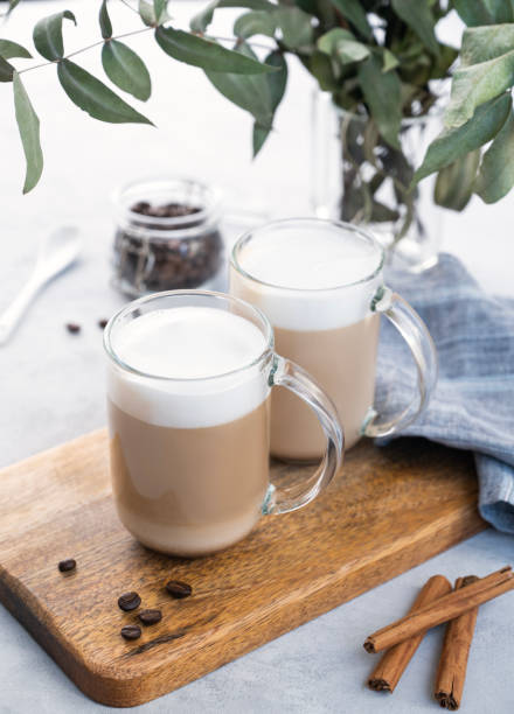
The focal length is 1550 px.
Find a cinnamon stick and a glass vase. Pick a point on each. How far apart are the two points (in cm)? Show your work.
Cinnamon stick: pixel (456, 655), depth ≈ 73.5 cm
Glass vase: pixel (376, 182), depth ≈ 99.0 cm
Difference in the image plane ≈ 25.4 cm
Depth difference = 99.0 - 73.5 = 25.5 cm
Straight-line distance = sqrt(difference in the image plane^2 + depth difference^2) = sqrt(25.4^2 + 25.5^2) = 36.0 cm
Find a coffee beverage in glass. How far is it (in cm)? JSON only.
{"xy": [200, 421], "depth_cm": 71.9}
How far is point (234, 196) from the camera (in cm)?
113.4
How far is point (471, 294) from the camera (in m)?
0.939
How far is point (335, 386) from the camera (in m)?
0.812
